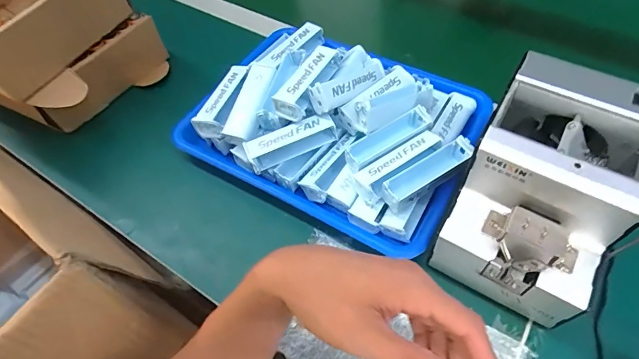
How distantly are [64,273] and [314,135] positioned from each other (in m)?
0.255

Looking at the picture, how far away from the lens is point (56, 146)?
55.7cm

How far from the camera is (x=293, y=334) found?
373 millimetres

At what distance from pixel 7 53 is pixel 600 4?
3.195ft

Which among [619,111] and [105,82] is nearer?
[619,111]

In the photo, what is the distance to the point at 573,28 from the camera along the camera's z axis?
80.9cm

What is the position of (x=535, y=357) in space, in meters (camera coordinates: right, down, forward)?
(0.194, 0.159, 0.340)

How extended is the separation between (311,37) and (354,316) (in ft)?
1.332

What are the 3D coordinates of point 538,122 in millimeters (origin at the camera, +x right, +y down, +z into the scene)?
(207, -54, 351)

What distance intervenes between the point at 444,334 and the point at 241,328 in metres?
0.146

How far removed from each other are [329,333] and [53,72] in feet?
1.475

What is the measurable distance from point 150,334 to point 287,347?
0.436 ft

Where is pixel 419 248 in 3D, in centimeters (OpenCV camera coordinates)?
(10.1, 6.9, 38.5)

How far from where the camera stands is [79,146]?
21.91 inches

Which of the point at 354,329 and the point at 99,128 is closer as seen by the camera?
the point at 354,329

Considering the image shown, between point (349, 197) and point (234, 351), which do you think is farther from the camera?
point (349, 197)

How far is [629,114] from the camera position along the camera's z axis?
29.1cm

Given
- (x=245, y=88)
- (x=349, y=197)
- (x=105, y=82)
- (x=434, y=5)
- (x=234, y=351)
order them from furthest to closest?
(x=434, y=5) → (x=105, y=82) → (x=245, y=88) → (x=349, y=197) → (x=234, y=351)

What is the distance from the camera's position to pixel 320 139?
0.439 meters

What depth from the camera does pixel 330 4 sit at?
1390mm

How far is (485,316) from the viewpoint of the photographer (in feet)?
1.187

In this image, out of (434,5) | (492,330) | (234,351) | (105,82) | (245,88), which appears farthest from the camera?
(434,5)

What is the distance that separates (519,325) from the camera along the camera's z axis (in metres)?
0.355
